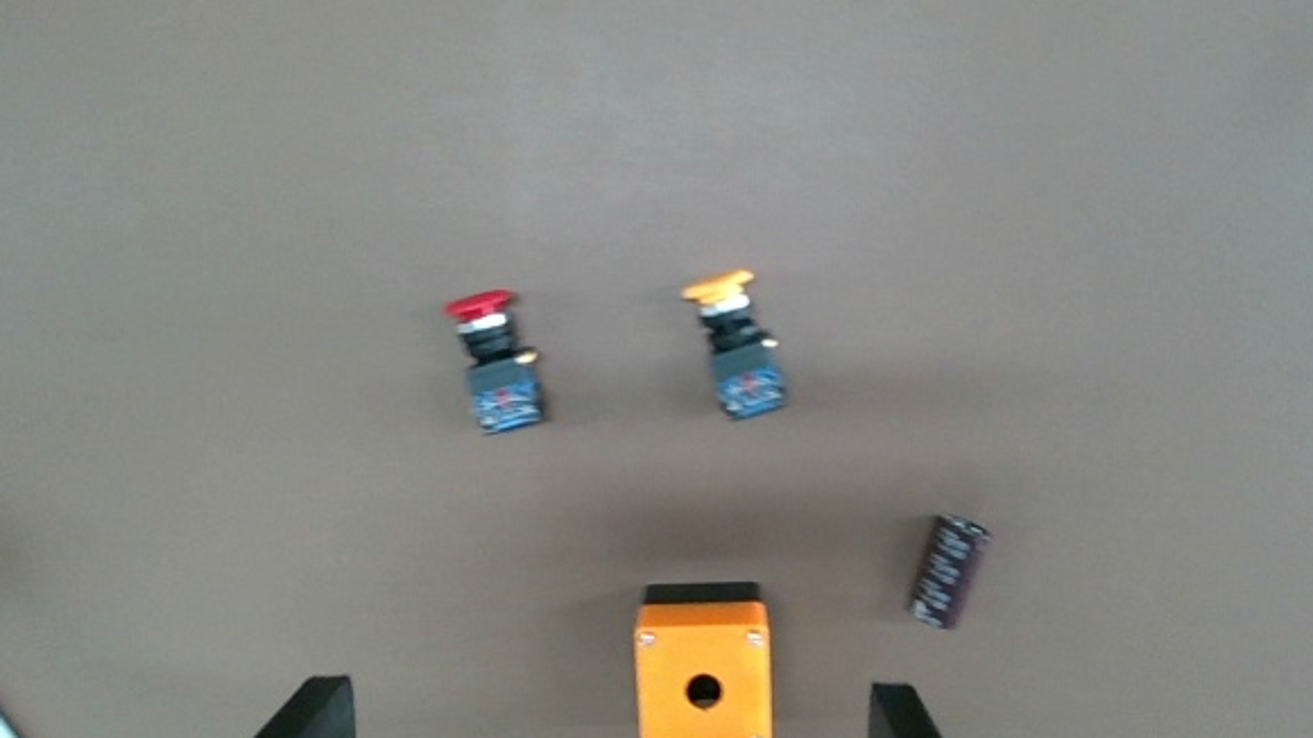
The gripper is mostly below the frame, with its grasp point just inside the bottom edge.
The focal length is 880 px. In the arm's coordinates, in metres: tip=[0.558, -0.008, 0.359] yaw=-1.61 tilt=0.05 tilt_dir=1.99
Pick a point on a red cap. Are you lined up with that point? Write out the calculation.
Red cap: pixel (469, 309)
Spot straight below the gripper: (679, 403)
Gap right in the image ≈ -0.114 m
Gap up in the image ≈ 0.060 m
Image right, in the arm's axes = (cos(yaw), sin(yaw)) = (cos(-1.61), sin(-1.61)) = (-0.039, -0.999)
Image up, in the arm's axes = (-sin(yaw), cos(yaw)) = (0.999, -0.039)
Move = gap right * image right + gap up * image up = -0.114 * (-0.039, -0.999) + 0.060 * (0.999, -0.039) = (0.064, 0.112) m
Goal = tip + move = (0.558, -0.008) + (0.064, 0.112) = (0.622, 0.104) m
Length of the move = sqrt(0.064^2 + 0.112^2) = 0.129 m
Lined up (within 0.02 m)? 0.129 >= 0.02, so no
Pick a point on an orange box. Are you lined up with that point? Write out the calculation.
Orange box: pixel (705, 637)
Spot straight below the gripper: (679, 403)
Gap right in the image ≈ 0.014 m
Gap up in the image ≈ -0.122 m
Image right, in the arm's axes = (cos(yaw), sin(yaw)) = (cos(-1.61), sin(-1.61)) = (-0.039, -0.999)
Image up, in the arm's axes = (-sin(yaw), cos(yaw)) = (0.999, -0.039)
Move = gap right * image right + gap up * image up = 0.014 * (-0.039, -0.999) + (-0.122) * (0.999, -0.039) = (-0.122, -0.009) m
Goal = tip + move = (0.558, -0.008) + (-0.122, -0.009) = (0.436, -0.017) m
Length of the move = sqrt((-0.122)^2 + (-0.009)^2) = 0.122 m
Lined up (within 0.02 m)? 0.122 >= 0.02, so no
